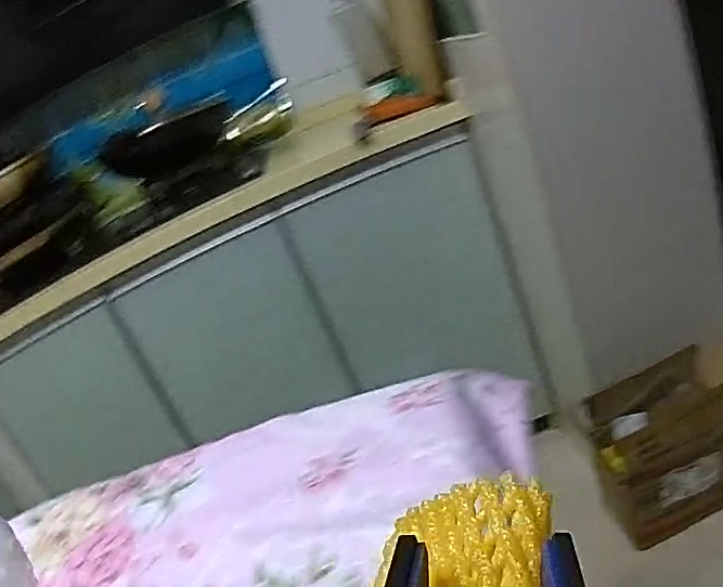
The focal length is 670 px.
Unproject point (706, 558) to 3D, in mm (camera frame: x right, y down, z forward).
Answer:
(590, 452, 976)

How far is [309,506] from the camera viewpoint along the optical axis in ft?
1.47

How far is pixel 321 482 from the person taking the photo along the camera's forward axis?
46.8 centimetres

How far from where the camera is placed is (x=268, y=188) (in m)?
1.20

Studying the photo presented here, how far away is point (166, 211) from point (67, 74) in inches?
20.90

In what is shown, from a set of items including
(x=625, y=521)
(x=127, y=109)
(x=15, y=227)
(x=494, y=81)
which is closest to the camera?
(x=494, y=81)

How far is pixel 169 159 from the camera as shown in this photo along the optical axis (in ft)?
4.52

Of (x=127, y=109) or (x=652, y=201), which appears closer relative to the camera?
(x=652, y=201)

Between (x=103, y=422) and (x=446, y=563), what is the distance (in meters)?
1.31

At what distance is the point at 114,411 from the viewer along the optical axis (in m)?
1.28

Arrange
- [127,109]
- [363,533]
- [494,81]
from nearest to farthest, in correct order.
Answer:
[363,533] → [494,81] → [127,109]

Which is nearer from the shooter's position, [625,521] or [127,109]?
[625,521]

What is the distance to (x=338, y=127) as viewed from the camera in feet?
4.87

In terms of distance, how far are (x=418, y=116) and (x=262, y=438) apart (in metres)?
0.80

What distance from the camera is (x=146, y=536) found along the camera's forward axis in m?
0.49

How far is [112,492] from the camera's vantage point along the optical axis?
565 mm

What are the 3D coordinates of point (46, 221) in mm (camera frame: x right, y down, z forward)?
(-671, -170, 1301)

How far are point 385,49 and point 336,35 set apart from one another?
0.18 meters

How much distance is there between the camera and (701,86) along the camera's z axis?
186.8cm

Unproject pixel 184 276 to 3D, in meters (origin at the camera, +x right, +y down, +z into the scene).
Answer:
(-0.332, -0.038, 1.226)

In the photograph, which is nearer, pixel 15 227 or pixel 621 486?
pixel 621 486

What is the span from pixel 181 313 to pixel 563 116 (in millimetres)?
765

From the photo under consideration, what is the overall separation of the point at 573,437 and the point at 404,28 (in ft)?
3.10
